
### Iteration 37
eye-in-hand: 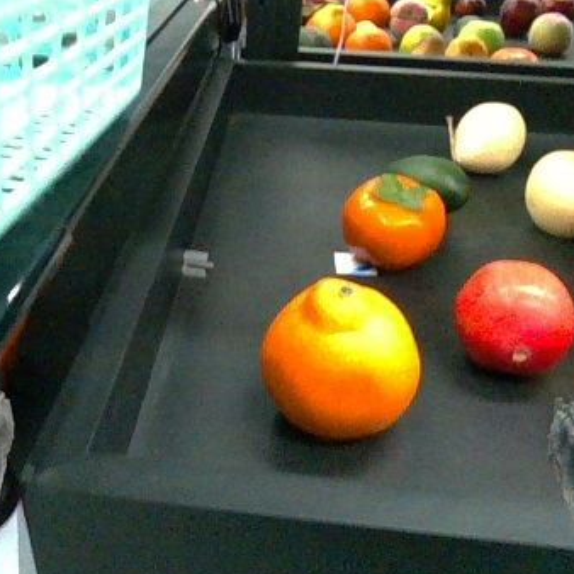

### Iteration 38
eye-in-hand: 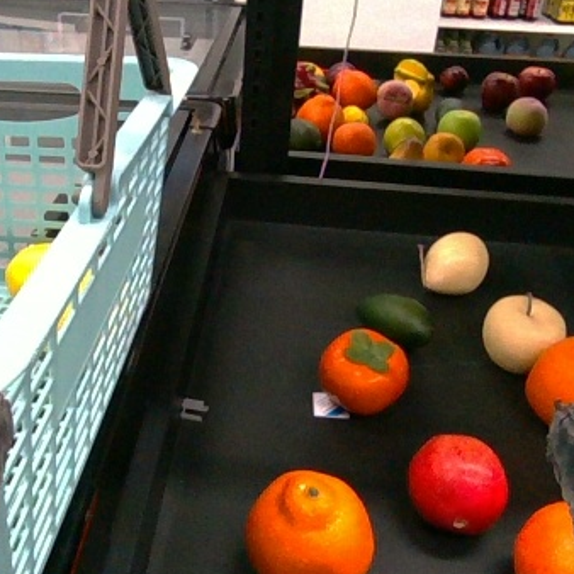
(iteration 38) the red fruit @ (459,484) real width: 77 millimetres
